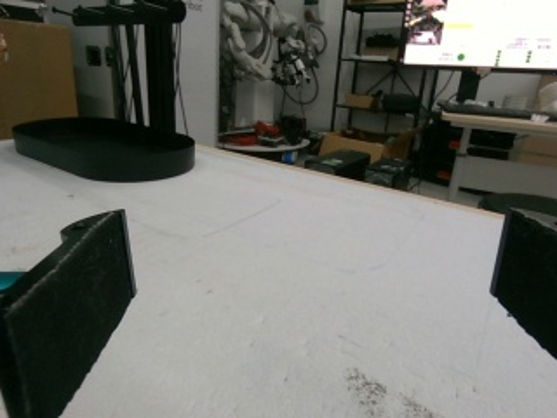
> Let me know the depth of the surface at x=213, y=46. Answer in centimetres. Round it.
around 245 cm
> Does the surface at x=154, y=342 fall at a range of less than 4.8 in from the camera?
no
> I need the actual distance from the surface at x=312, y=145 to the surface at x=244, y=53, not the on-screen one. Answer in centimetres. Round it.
around 96 cm
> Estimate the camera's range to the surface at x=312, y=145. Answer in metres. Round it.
around 3.32 m
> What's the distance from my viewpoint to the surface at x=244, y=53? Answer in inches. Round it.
around 111 in
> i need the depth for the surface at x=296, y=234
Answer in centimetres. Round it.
around 32 cm
